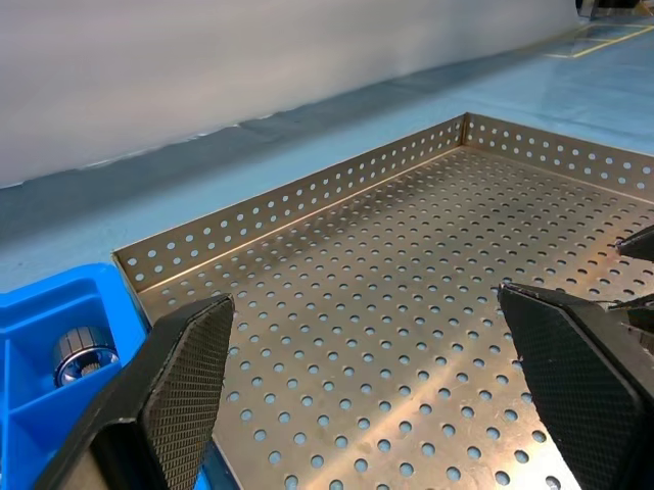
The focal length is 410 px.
The distance between the camera and the spot at (272,71) comes out to 66 centimeters.
The spot at (485,226) and the spot at (272,71) sit about 47 centimeters from each other.
The spot at (86,128) lies at roughly 53 centimeters from the camera.
The distance between the camera and the spot at (222,286) comes out to 32 centimeters.
